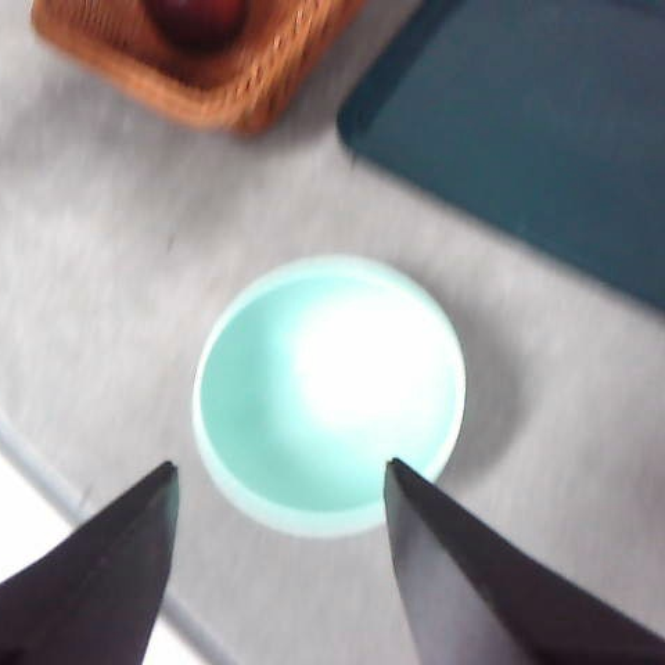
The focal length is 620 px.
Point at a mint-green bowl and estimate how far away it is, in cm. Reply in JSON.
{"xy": [330, 373], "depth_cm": 33.4}
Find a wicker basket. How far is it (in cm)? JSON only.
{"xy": [237, 89], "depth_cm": 33.2}
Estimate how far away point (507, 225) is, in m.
0.324
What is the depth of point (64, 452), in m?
0.369
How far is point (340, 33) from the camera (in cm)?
40.0
